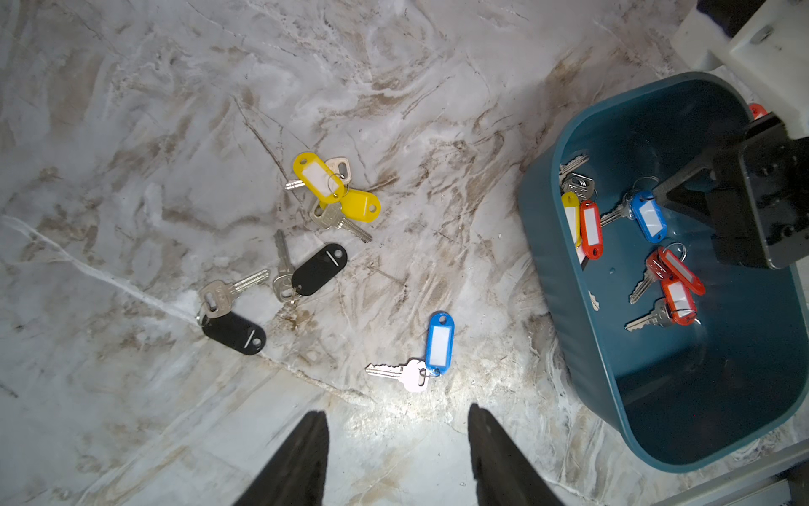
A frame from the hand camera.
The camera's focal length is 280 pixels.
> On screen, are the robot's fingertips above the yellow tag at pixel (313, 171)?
no
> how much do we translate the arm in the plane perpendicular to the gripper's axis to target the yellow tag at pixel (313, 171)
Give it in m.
left by 0.067; up by 0.048
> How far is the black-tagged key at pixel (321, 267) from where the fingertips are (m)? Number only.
0.151
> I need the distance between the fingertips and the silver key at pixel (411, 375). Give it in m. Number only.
0.147
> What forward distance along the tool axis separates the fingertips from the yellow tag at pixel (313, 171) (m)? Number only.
0.164
